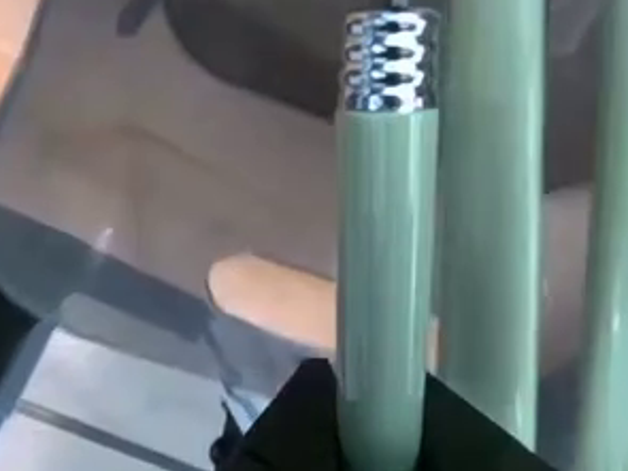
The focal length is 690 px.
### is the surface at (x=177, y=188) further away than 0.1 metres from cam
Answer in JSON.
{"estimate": true}

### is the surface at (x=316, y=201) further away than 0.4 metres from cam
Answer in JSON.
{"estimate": false}

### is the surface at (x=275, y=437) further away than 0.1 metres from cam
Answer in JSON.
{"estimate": false}

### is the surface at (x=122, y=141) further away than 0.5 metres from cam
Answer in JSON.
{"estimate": false}

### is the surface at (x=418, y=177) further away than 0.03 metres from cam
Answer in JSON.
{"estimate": true}

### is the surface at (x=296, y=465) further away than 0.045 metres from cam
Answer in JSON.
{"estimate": true}

